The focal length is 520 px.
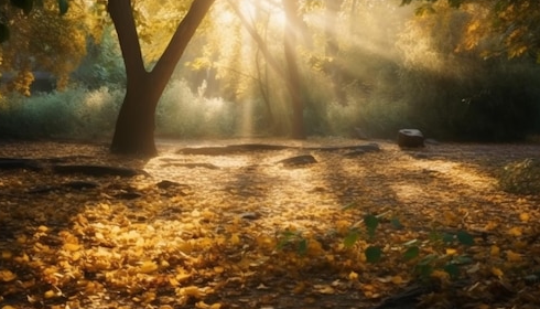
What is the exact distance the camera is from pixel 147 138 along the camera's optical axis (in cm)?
1199

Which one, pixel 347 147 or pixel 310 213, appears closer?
pixel 310 213

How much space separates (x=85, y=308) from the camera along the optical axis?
3.35 metres

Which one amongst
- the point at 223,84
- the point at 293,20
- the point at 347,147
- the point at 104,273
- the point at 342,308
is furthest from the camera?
the point at 223,84

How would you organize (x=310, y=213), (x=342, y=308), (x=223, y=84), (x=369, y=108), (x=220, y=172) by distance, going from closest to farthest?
(x=342, y=308) → (x=310, y=213) → (x=220, y=172) → (x=369, y=108) → (x=223, y=84)

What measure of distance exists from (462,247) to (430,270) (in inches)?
68.6

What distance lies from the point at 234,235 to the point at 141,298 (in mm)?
1551

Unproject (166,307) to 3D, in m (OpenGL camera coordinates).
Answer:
(-0.65, -0.97, -3.33)

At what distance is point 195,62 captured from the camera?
20.6m

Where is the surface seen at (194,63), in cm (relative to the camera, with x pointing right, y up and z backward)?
(-302, 364, -2098)

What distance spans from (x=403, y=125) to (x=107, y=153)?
1299cm

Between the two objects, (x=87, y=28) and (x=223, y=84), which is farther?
(x=223, y=84)

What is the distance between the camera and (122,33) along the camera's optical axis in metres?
11.8

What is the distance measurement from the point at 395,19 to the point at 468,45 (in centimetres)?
1974

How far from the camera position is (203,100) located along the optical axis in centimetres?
2292

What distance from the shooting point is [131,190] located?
299 inches

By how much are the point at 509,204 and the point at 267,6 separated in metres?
14.6

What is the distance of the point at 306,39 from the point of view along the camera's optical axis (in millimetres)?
23124

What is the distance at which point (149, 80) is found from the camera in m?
11.7

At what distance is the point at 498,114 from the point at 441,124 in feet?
6.98

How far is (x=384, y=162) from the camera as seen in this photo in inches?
473

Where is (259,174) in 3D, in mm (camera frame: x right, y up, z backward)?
(-203, -396, -10161)
